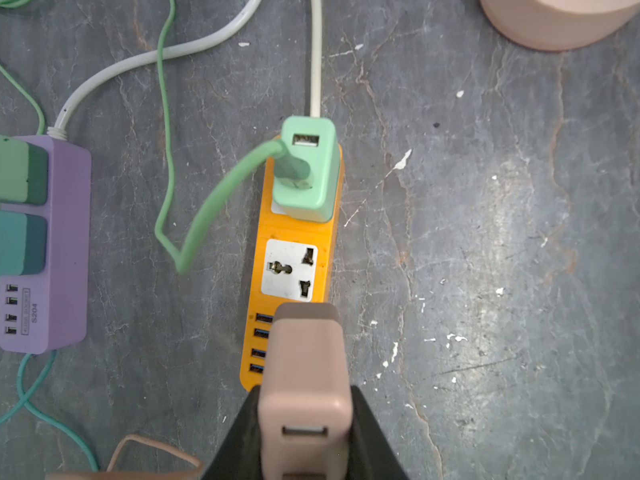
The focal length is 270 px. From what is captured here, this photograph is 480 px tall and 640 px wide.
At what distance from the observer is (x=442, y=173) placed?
189 mm

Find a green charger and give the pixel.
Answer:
[311, 178]

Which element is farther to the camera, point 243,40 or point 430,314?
point 243,40

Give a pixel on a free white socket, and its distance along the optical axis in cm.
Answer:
(288,269), 17.1 cm

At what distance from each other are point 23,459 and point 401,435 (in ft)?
1.103

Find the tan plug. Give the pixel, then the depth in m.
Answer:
(305,361), 0.080 m

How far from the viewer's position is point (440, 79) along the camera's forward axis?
7.50 inches

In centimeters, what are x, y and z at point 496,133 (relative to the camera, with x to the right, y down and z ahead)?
(11.7, -6.6, 18.5)

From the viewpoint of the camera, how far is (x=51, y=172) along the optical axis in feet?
0.639

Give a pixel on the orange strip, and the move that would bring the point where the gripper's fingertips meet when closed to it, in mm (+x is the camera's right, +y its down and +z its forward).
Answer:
[299,231], offset (-8, -57, 77)

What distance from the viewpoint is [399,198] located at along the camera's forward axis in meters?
0.192

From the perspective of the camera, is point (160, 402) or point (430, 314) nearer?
point (430, 314)

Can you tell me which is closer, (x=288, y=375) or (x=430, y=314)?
(x=288, y=375)

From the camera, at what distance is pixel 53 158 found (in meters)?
0.195

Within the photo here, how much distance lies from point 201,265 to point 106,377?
0.417ft

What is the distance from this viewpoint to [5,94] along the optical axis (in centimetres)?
23.8

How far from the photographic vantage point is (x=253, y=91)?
0.207m

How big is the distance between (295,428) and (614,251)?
0.220 meters

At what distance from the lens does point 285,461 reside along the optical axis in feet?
0.240

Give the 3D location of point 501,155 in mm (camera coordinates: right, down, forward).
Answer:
(120, -52, 185)

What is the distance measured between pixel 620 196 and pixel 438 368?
151 millimetres
